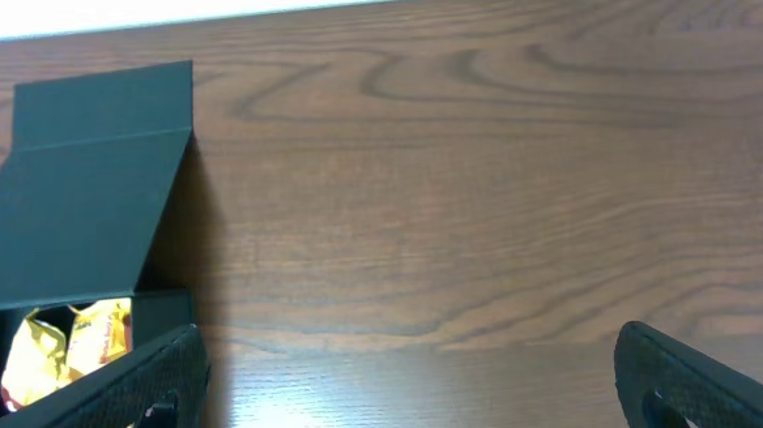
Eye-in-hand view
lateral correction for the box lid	left: 31.1 centimeters
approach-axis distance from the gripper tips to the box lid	29.9 centimeters
